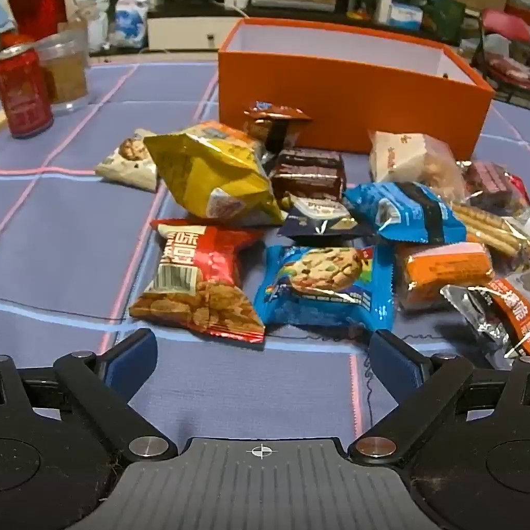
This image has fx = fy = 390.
- Next: overall length of the cookie packet seen at (x=326, y=285). Report lengths in mm.
- 88 millimetres
- Let me know the depth of the orange box seen at (x=360, y=81). Report lengths in mm.
- 342 millimetres
- The cookie packet seen at (x=326, y=285): how wide? Report lengths in mm.
- 51 millimetres
